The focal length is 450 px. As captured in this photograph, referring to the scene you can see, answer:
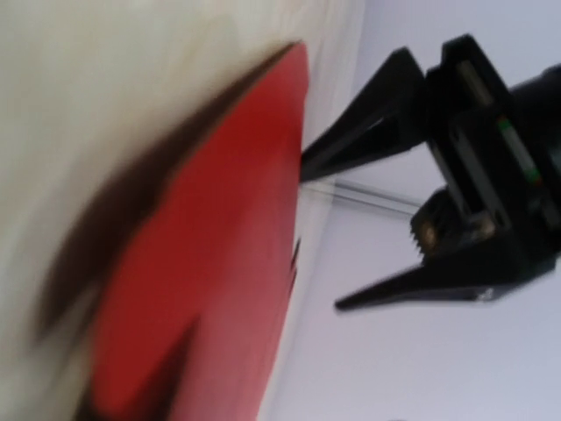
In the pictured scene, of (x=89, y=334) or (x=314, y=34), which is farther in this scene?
(x=314, y=34)

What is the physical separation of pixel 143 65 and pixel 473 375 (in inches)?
28.62

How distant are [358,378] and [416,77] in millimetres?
567

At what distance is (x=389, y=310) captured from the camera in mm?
704

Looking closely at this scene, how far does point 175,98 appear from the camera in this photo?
0.252 ft

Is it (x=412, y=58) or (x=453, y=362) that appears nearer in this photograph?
(x=412, y=58)

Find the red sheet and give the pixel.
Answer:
(202, 262)

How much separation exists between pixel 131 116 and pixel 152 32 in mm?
13

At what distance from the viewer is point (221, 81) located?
9.7cm

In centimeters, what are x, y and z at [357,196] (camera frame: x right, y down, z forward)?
(14.3, -2.7, 78.6)

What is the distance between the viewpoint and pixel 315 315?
27.67 inches

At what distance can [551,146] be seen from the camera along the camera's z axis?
16.1 cm

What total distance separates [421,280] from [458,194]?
6.3 cm

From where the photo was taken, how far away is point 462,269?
159 mm

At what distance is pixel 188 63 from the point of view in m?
0.078

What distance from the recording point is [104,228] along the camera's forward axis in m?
0.065

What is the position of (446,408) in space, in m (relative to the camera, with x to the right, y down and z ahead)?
(0.259, 0.299, 0.622)
